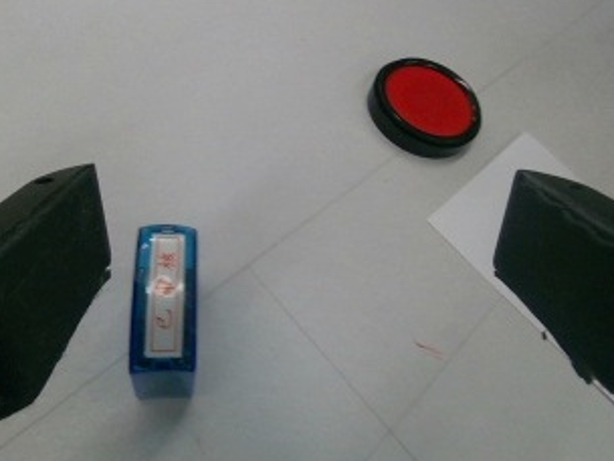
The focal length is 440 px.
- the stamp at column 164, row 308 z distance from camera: 0.125 m
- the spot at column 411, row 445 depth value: 0.182 m
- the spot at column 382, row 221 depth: 0.230 m
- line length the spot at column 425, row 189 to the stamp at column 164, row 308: 0.169 m
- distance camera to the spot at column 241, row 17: 0.274 m
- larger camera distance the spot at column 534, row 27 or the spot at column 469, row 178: the spot at column 534, row 27
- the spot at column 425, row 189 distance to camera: 0.248 m
